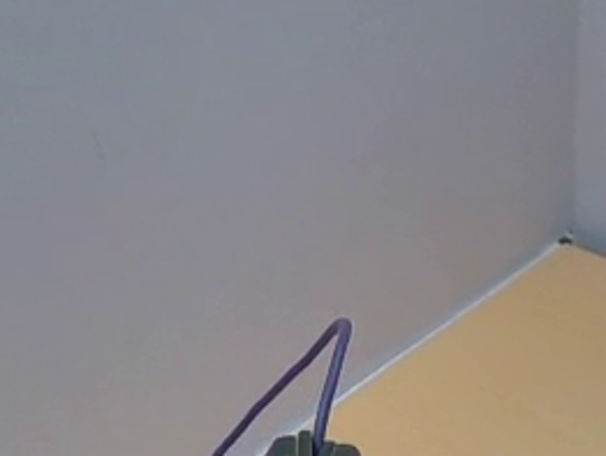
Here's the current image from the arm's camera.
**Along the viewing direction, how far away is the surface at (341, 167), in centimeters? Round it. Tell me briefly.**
From the lens, the surface at (341, 167) is about 78 centimeters away.

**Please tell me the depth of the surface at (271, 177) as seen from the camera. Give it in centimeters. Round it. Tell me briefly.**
Measured from the camera, the surface at (271, 177) is 73 centimeters away.

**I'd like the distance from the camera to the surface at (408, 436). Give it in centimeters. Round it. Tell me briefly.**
Looking through the camera, the surface at (408, 436) is about 80 centimeters away.

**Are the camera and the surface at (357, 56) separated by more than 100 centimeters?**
no

